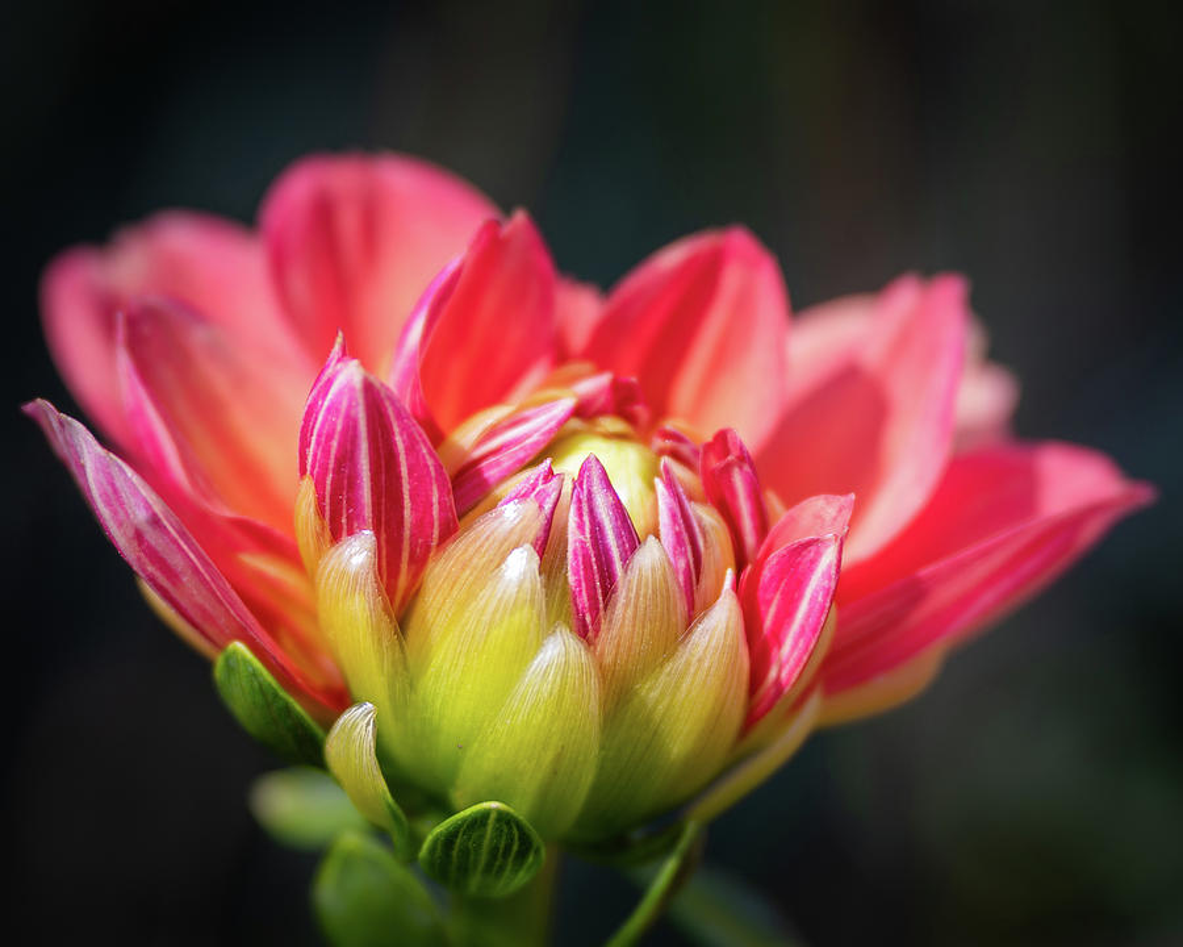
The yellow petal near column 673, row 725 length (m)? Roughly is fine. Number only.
0.02

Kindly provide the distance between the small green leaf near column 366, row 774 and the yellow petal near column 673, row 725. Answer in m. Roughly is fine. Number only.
0.02

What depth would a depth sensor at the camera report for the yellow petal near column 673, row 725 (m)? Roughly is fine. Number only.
0.14

